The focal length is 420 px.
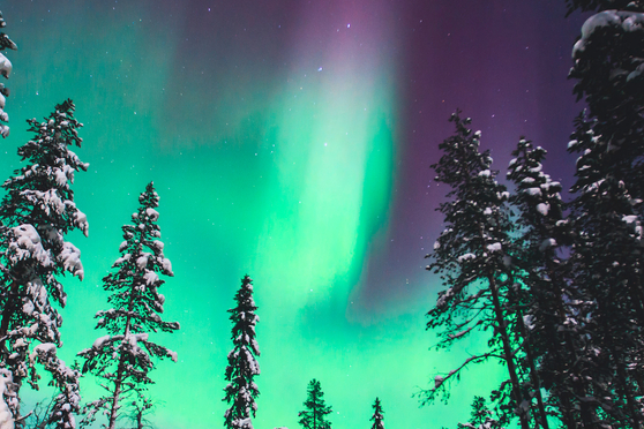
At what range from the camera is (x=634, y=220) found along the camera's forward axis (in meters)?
10.8

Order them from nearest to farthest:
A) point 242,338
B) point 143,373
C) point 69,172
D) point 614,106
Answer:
1. point 614,106
2. point 69,172
3. point 143,373
4. point 242,338

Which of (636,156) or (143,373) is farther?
(143,373)

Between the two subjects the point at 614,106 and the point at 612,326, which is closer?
the point at 614,106

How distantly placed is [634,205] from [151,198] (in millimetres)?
17485

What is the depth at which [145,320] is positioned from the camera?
17205 mm

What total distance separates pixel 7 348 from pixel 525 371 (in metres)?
15.5

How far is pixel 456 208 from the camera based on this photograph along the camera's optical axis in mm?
15794

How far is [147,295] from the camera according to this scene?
56.9 ft

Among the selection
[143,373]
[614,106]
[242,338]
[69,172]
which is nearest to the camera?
[614,106]

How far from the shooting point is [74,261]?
12.5m

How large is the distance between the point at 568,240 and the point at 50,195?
1794 centimetres

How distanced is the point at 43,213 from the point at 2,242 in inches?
54.3

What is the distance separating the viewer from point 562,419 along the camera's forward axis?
527 inches

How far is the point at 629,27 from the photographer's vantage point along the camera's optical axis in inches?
353

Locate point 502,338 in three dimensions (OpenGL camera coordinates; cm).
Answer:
(569, -406, -1395)

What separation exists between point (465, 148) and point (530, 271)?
203 inches

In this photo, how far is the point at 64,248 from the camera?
1252 cm

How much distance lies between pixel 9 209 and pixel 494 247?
15.6 m

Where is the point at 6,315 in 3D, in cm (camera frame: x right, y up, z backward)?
(-954, -306, -1164)

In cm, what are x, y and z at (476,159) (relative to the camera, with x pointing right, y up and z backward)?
(563, 200, -1634)

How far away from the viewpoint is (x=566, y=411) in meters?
12.8
